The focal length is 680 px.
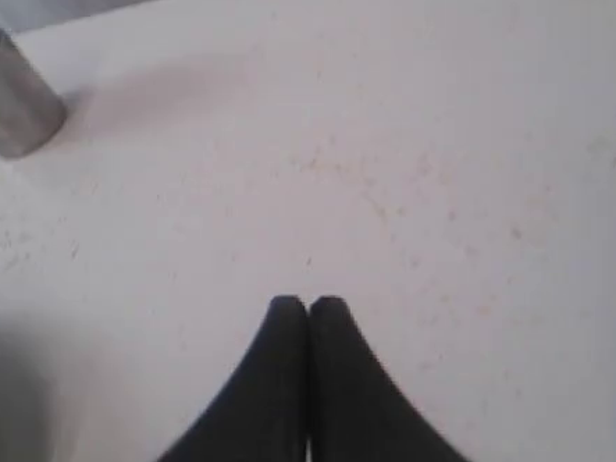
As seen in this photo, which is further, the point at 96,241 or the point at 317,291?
the point at 96,241

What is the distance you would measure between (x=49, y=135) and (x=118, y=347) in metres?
0.233

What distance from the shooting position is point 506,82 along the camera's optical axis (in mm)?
427

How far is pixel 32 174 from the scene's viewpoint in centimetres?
52.4

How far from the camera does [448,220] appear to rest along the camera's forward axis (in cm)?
37.3

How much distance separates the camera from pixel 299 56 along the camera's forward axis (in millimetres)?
517

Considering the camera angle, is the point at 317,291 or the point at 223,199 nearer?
the point at 317,291

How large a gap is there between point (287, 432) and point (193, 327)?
1.010 feet

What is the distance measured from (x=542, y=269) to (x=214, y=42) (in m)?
0.351

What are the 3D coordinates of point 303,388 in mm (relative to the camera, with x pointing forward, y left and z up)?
(91, 1, -20)

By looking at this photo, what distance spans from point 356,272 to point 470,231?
64 millimetres

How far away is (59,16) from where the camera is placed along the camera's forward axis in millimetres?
715

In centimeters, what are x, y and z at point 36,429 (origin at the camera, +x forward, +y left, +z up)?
(36.7, 14.0, -10.1)

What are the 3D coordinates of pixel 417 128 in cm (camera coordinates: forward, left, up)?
(42.6, -6.9, 6.4)

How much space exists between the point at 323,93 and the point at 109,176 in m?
0.166

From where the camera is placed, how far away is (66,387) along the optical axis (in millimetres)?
380

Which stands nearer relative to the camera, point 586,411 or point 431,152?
point 586,411

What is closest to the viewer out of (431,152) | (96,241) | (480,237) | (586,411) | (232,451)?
(232,451)

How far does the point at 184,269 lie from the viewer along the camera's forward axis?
1.348 feet

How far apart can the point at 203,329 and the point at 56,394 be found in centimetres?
8.6

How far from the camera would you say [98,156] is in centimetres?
51.3

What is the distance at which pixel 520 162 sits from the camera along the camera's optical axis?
1.259 feet

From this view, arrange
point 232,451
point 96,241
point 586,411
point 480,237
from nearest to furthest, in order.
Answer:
point 232,451, point 586,411, point 480,237, point 96,241
